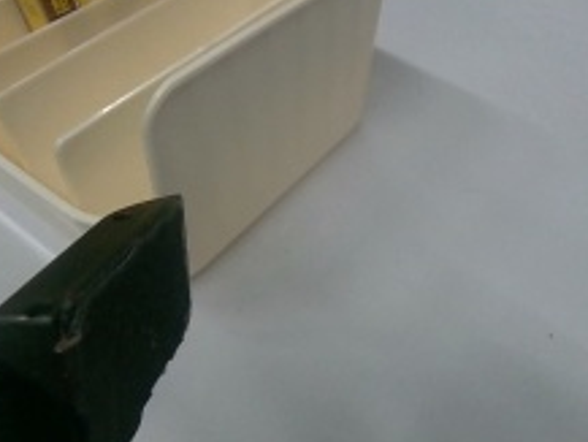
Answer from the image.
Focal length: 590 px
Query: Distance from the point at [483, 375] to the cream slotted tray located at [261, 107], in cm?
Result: 11.5cm
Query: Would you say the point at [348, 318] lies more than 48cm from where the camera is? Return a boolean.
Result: False
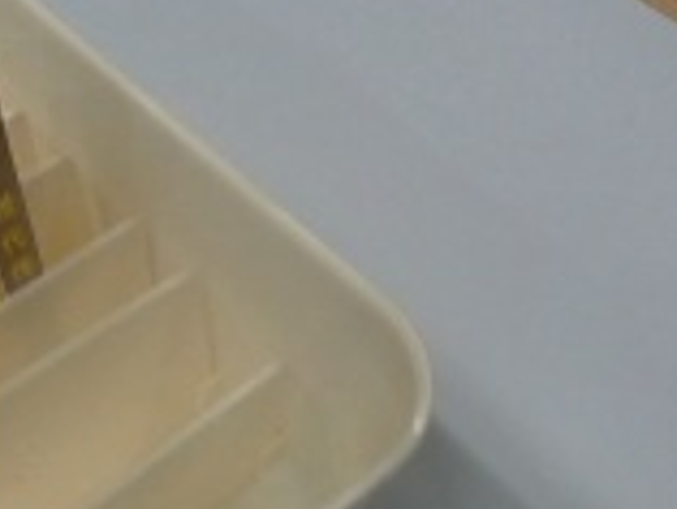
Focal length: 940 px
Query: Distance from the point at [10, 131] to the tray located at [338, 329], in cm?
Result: 10.7cm
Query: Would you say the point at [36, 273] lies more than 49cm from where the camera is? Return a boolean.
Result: False
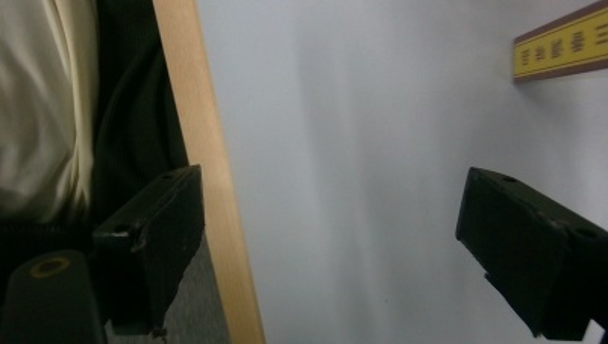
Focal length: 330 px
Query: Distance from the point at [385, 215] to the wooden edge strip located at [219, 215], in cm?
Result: 10.0cm
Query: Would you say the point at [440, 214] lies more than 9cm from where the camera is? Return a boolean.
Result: True
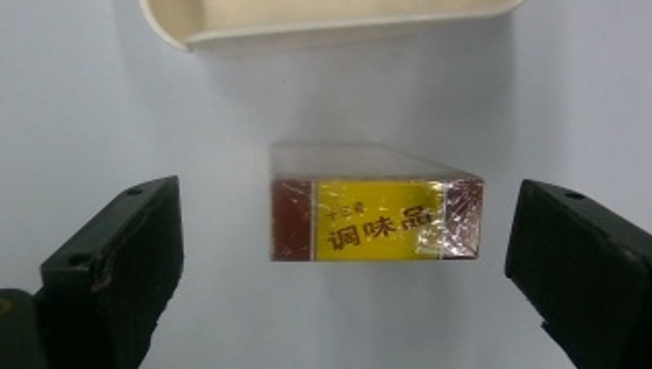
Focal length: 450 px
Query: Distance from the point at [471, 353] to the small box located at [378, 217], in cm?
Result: 18.9cm
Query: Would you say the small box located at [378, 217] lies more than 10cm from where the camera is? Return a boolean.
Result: True
